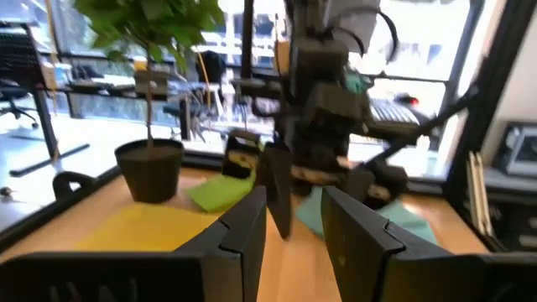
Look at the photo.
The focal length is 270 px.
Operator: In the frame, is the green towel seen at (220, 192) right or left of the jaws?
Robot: Left
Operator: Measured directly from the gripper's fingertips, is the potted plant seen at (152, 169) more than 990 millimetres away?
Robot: No
